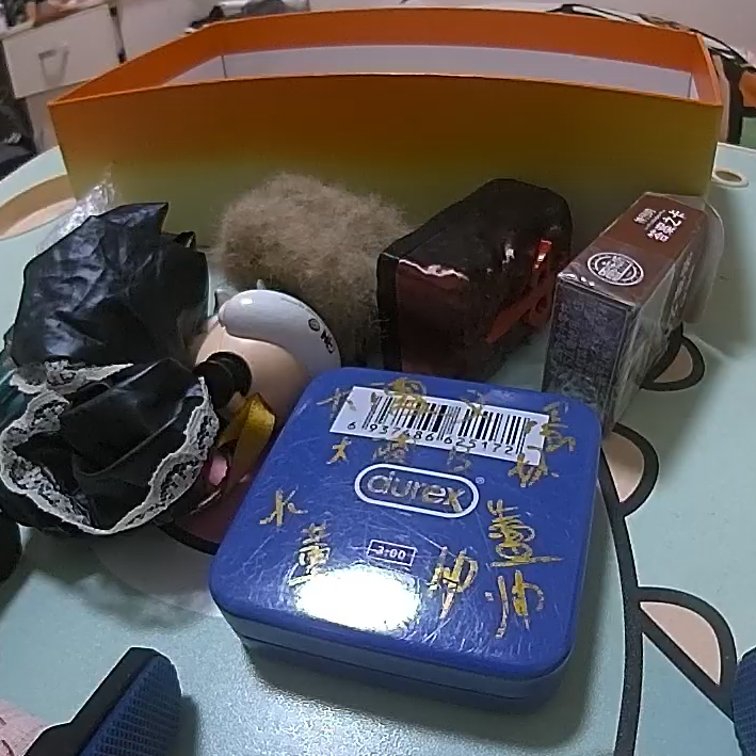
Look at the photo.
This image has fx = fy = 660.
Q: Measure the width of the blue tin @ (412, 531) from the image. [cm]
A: ~6 cm
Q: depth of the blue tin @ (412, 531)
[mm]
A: ~115 mm
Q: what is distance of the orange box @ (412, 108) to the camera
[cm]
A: ~16 cm
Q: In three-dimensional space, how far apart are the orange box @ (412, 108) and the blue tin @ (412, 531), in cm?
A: ~12 cm
